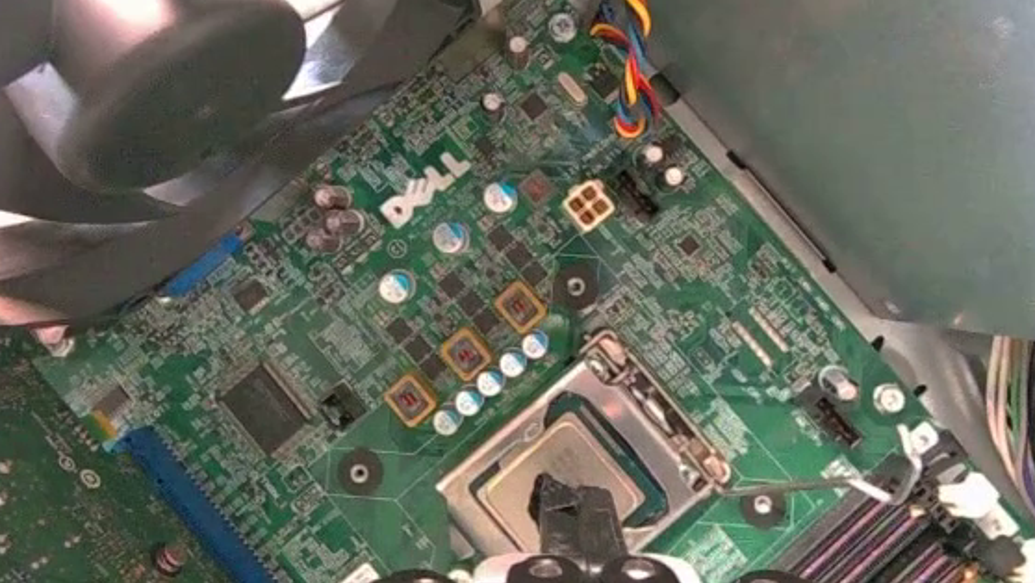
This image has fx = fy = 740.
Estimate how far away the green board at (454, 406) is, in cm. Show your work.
Physical span ≈ 15.9 cm
Edges: (256, 549), (743, 199)
Apparent span = √((743 - 256)² + (549 - 199)²) = 600 px
Distance = focal length · physical span / apparent span = 740 · 15.9 / 600 = 19.6 cm
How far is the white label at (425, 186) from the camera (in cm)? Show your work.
Physical span ≈ 2.4 cm
Edges: (388, 218), (456, 160)
Apparent span = √((456 - 388)² + (218 - 160)²) = 89 px
Distance = focal length · physical span / apparent span = 740 · 2.4 / 89 = 20.0 cm
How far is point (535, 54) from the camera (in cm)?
20.1
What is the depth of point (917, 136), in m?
0.125
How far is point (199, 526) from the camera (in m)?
0.183
